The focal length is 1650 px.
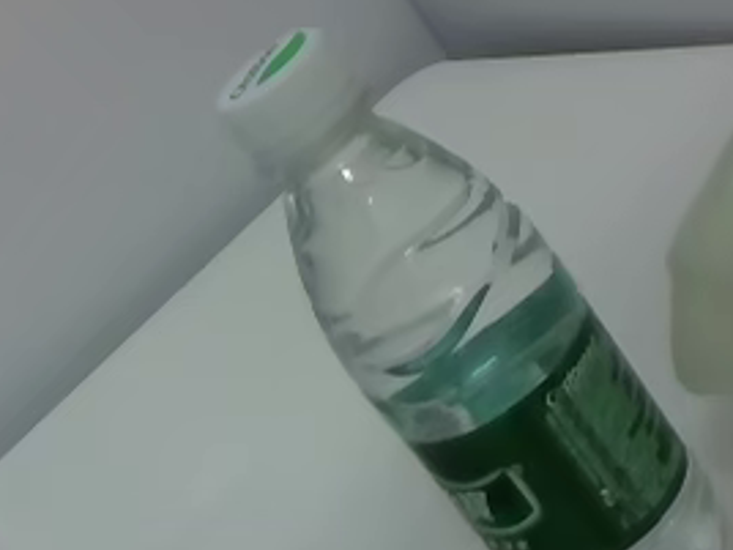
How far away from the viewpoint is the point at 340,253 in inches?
15.68

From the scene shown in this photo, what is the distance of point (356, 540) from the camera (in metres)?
0.56

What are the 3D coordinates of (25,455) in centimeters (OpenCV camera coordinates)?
(-17.1, 9.0, 82.4)

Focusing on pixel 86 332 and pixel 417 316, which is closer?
pixel 417 316

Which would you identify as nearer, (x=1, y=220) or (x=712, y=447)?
(x=712, y=447)

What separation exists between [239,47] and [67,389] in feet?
0.68

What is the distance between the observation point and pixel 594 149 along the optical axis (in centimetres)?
70.4

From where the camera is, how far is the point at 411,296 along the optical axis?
0.39m

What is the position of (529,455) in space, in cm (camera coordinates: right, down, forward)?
(4.0, 4.4, 40.6)

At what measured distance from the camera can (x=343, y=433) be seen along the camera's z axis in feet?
2.08

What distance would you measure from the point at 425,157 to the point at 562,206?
0.28m

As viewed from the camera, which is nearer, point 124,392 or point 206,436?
point 206,436

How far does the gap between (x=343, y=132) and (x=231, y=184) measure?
52.8 cm

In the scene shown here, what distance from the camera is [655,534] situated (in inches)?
16.60

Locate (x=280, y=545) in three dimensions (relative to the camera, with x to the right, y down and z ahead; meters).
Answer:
(-0.031, 0.098, 0.591)

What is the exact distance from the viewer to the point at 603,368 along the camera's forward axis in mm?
412

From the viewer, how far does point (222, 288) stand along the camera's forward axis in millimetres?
841

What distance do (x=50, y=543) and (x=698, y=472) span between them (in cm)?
36.6

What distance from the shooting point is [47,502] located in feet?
2.48

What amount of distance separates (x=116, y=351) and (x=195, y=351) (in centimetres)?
8.3

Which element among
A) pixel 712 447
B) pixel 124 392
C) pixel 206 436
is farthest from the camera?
pixel 124 392

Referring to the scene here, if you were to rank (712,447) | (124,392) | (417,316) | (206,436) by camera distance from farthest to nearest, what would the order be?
(124,392) > (206,436) > (712,447) > (417,316)

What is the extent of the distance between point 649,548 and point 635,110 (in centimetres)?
32.2
